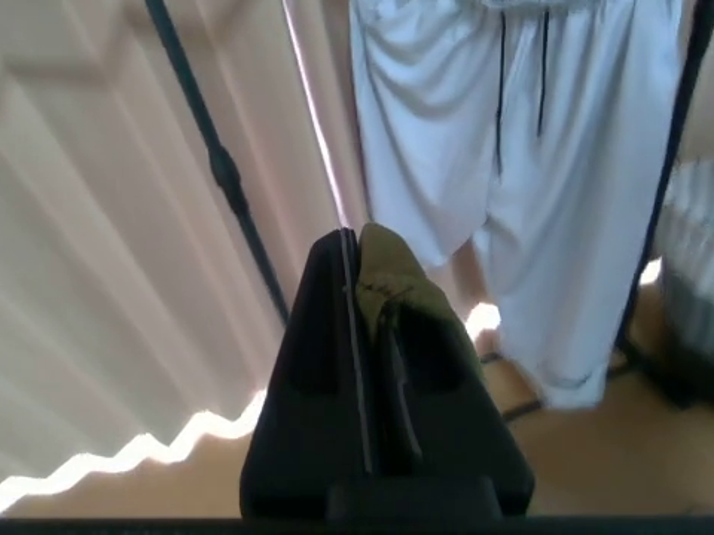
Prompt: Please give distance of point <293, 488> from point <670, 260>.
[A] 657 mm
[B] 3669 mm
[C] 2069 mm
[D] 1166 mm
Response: D

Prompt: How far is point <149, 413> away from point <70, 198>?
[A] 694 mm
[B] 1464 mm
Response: A

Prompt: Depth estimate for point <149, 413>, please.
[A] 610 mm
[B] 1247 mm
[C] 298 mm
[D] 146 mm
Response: B

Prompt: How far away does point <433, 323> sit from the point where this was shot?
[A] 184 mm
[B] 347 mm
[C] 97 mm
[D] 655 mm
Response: C

